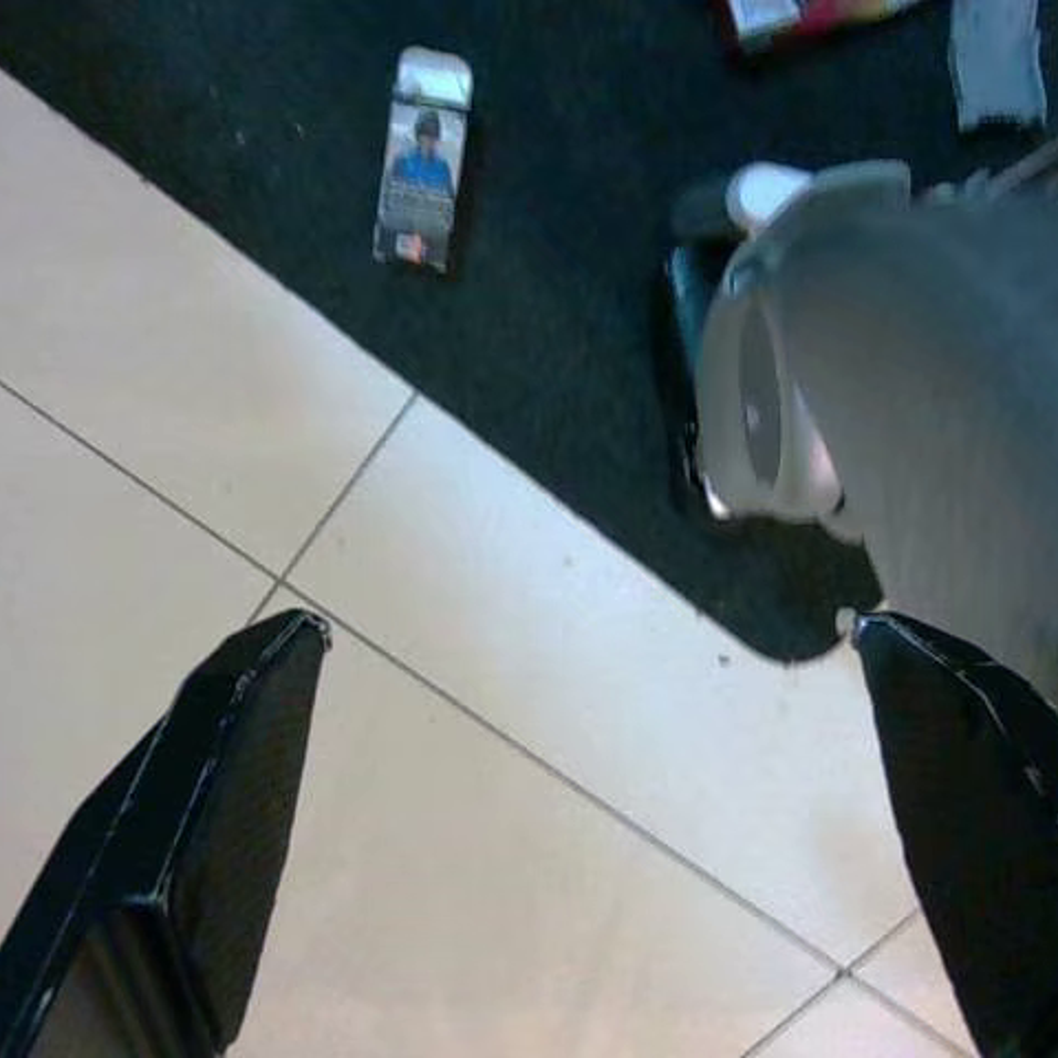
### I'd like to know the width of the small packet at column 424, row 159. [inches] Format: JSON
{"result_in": 2.0}

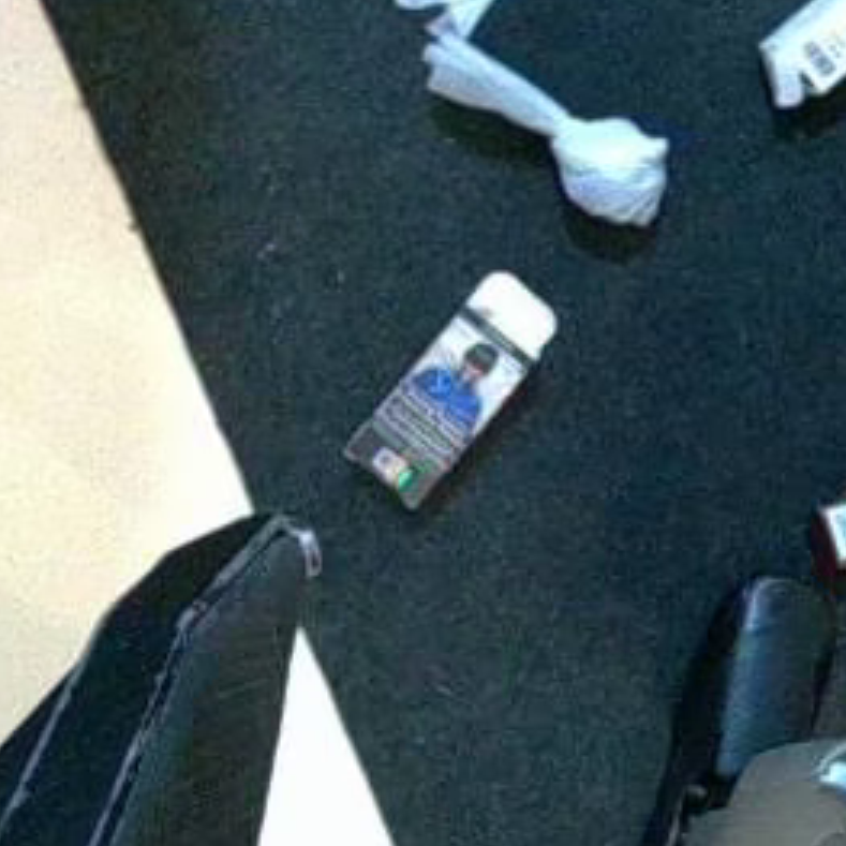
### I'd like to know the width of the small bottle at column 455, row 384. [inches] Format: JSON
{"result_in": 1.9}

